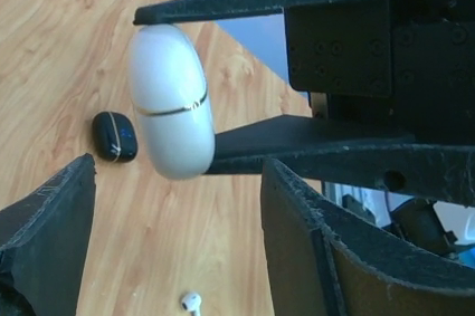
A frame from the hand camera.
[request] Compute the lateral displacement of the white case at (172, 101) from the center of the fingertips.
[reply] left by 0.2 cm
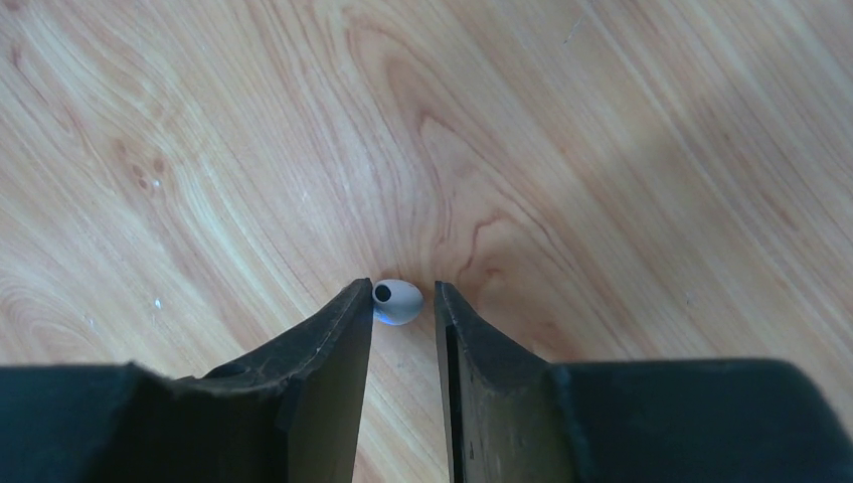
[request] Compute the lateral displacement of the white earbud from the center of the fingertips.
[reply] left by 0.2 cm
